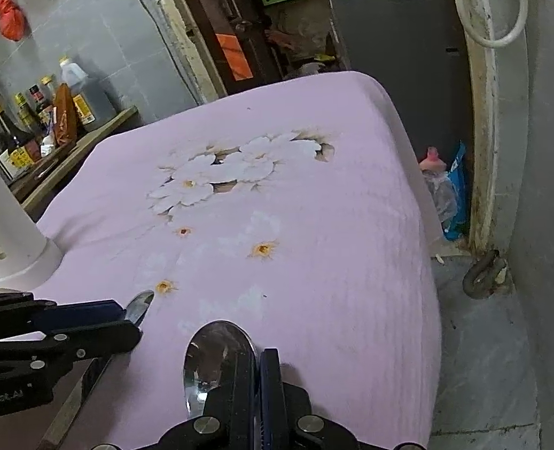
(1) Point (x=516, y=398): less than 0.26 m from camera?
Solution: No.
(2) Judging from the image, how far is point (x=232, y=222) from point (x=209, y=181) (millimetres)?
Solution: 89 mm or so.
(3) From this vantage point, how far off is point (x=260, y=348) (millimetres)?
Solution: 137 mm or so.
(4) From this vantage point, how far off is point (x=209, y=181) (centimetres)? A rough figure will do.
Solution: Somewhere near 29 cm.
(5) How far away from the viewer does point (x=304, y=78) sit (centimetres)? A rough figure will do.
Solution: Depth: 44 cm.
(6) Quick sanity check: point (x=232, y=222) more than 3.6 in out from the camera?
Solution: Yes.
